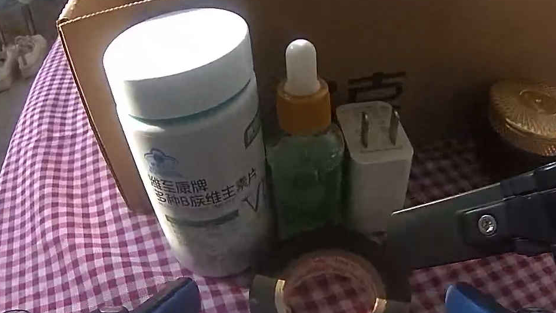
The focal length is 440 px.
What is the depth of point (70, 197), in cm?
21.5
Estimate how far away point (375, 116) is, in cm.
19.2
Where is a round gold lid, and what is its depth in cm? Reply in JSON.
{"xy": [532, 117], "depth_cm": 19.8}
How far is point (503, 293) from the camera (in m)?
0.175
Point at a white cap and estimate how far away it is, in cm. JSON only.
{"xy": [179, 63], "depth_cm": 11.9}
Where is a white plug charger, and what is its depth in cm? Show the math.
Pixel: (375, 138)
Edge pixels: (347, 170), (411, 163)
Size in pixels = √((411 - 347)² + (170 - 163)²) = 64 px
Physical size ≈ 2.6 cm
Distance = focal length × physical size / size in pixels = 440 × 2.6 / 64 = 17.9 cm
